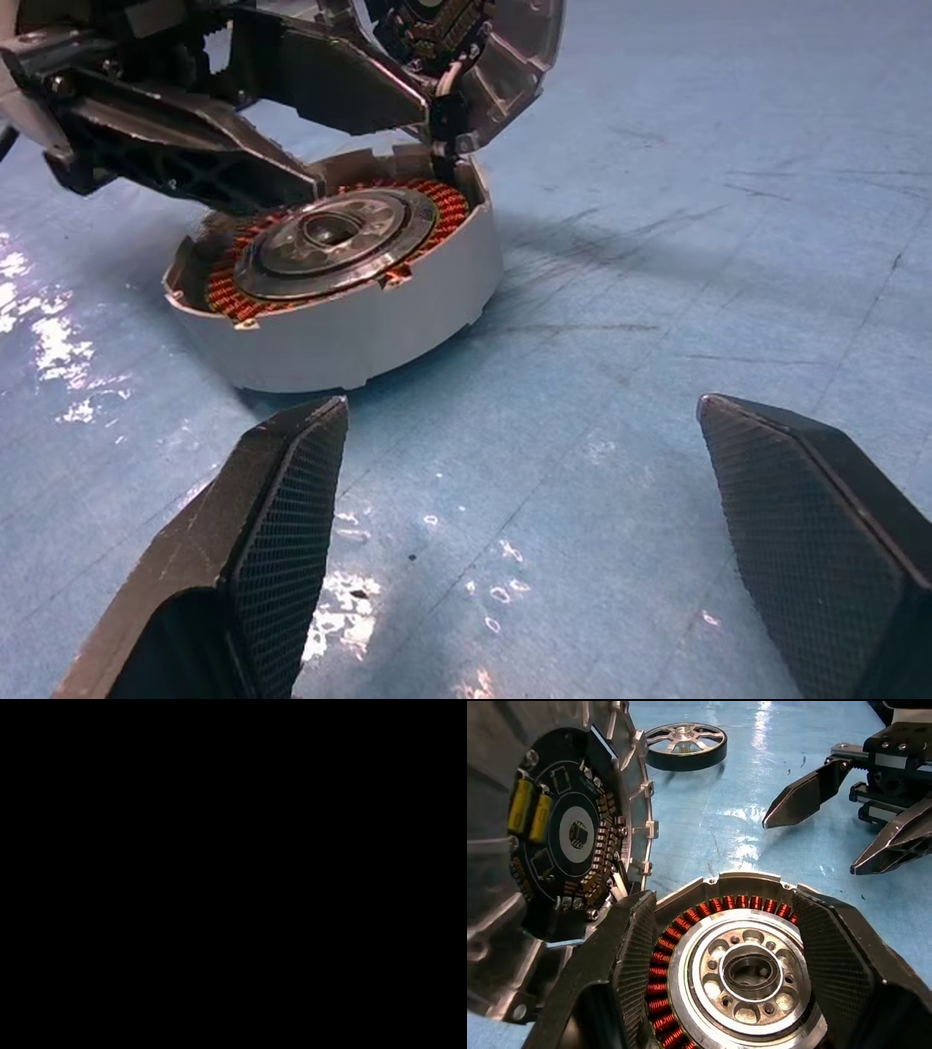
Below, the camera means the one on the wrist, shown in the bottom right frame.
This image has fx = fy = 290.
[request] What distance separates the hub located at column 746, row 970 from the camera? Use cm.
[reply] 11 centimeters from the camera.
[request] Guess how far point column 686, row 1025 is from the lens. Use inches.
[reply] Depth: 4 inches.
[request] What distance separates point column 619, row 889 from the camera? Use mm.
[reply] I'd estimate 101 millimeters.
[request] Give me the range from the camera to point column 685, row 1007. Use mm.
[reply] 98 millimeters, roughly.
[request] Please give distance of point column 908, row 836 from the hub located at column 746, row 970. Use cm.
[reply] That's roughly 10 centimeters.
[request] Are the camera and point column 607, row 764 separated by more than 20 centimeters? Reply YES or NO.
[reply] NO
